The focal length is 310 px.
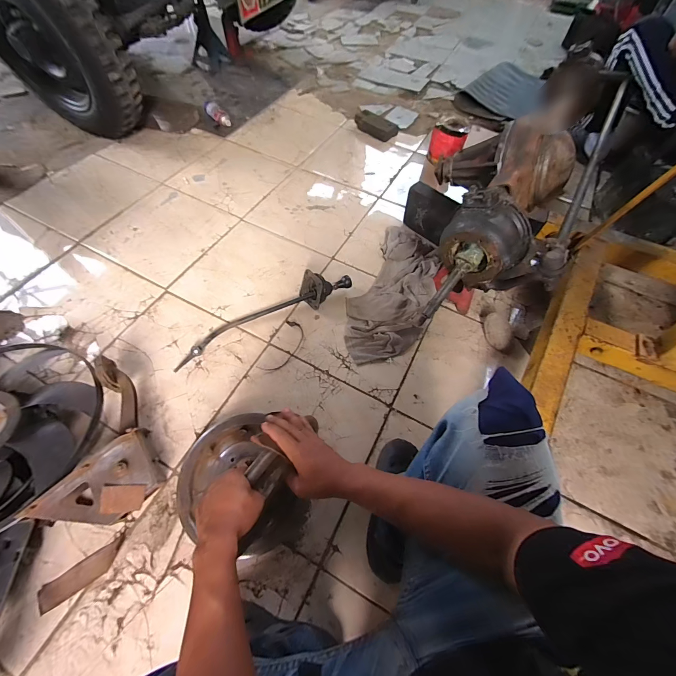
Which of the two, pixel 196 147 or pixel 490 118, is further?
pixel 490 118

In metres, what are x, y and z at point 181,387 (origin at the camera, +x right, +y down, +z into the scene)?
(-0.424, 0.135, 0.839)

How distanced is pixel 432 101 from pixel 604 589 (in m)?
1.999

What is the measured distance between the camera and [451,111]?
157.7cm

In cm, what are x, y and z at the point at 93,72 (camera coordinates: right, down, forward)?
(-82.6, -89.6, 104.3)

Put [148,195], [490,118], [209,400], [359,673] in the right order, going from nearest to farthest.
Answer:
[359,673]
[209,400]
[148,195]
[490,118]

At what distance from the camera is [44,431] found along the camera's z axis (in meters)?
0.679

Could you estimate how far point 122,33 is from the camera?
110.6 centimetres

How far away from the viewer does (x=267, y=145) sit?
1.378 metres

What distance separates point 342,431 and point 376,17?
8.725ft

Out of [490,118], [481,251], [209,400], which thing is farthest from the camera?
[490,118]

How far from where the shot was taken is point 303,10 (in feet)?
6.700

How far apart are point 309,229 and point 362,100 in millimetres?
975

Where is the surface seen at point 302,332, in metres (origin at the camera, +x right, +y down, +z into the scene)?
(-0.110, -0.018, 0.945)

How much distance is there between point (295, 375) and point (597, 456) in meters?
0.800

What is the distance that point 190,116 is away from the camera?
141.1 cm

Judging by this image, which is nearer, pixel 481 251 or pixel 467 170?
pixel 481 251

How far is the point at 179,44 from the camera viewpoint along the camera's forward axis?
1.778 meters

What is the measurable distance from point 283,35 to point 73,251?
1.803 meters

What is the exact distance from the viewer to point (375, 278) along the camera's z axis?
1.068 metres

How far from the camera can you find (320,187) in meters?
1.302

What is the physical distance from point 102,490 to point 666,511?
1227 mm

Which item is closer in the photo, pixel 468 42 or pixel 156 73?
pixel 156 73
